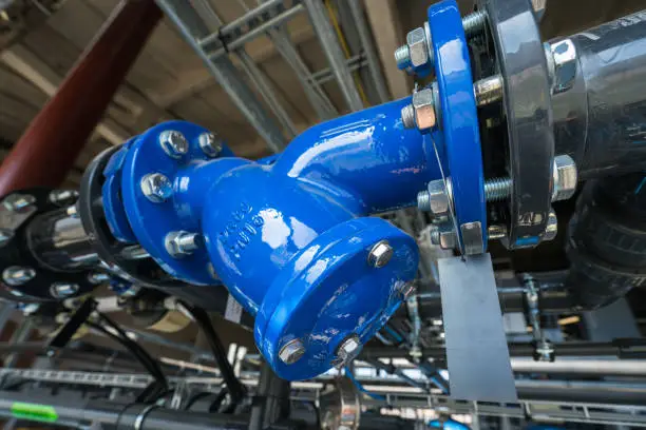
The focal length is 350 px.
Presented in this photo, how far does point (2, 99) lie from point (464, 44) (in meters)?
2.63

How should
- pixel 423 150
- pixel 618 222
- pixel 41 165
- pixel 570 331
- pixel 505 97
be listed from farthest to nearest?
pixel 570 331 → pixel 41 165 → pixel 618 222 → pixel 423 150 → pixel 505 97

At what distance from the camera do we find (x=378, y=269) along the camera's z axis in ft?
0.91

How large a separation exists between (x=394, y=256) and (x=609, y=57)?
20 centimetres

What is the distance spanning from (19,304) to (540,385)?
1.33 metres

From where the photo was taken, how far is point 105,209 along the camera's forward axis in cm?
43

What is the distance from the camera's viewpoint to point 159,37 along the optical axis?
5.04 ft

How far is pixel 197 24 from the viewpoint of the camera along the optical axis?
0.81 m

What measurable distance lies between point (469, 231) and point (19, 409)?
1249 mm

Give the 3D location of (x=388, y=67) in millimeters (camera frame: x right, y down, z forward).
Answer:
(187, -418, 1005)

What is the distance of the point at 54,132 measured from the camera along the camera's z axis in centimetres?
81

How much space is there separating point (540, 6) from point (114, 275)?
0.69m

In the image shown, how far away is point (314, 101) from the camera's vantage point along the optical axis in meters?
1.03

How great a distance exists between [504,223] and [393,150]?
11 cm

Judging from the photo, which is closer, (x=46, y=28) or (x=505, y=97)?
(x=505, y=97)

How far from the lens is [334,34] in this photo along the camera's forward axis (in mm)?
742

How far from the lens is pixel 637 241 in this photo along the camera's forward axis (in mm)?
422

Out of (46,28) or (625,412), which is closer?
(625,412)

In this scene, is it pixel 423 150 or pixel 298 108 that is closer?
pixel 423 150

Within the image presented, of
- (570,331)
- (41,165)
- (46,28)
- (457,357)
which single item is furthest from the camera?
(570,331)

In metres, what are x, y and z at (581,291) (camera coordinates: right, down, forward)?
(0.46, 0.14, 0.63)

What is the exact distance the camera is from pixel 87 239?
54 centimetres

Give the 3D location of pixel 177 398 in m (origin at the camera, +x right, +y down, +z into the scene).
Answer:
(-0.47, 0.59, 1.14)
